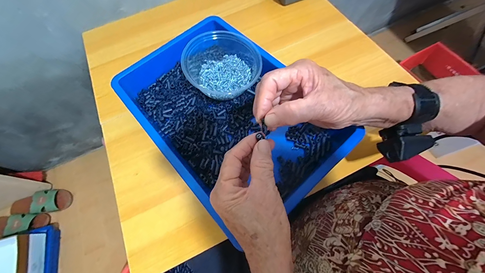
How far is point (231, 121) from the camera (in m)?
0.33
